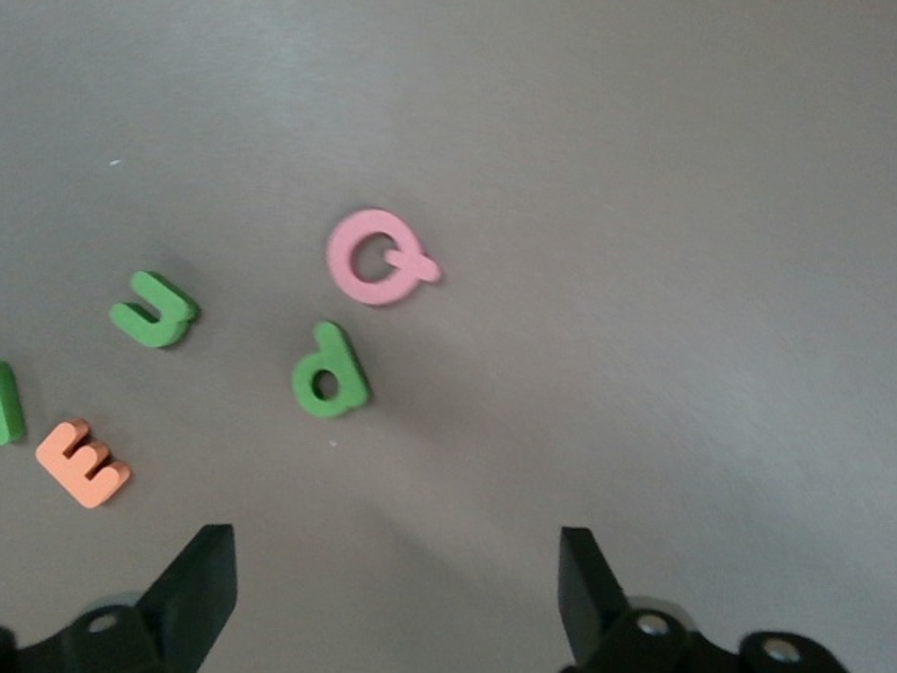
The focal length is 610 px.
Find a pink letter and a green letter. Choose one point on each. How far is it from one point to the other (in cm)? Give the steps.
Pink letter: at (414, 267), depth: about 21.2 cm
Green letter: at (333, 360), depth: about 21.7 cm
Difference in the image plane: about 4.4 cm
Depth difference = 21.7 - 21.2 = 0.5 cm
Distance = sqrt(difference in the image plane^2 + depth difference^2) = sqrt(4.4^2 + 0.5^2) = 4.4 cm
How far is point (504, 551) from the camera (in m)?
0.231
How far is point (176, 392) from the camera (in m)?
0.231
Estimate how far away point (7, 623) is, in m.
0.247
